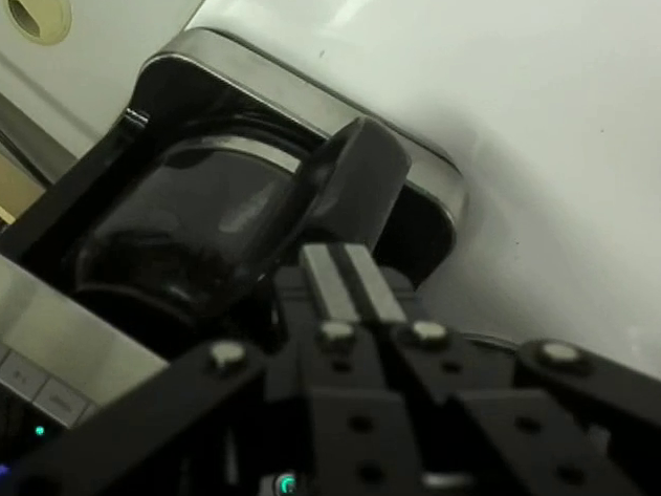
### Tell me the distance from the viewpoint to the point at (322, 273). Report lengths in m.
0.160 metres

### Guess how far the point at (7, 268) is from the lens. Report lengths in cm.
27.4 centimetres

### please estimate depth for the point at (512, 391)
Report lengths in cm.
11.4 centimetres

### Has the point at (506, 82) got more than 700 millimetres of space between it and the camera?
no

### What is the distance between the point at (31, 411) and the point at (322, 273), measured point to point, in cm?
13.4 centimetres

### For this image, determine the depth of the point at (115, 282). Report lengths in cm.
32.7 centimetres

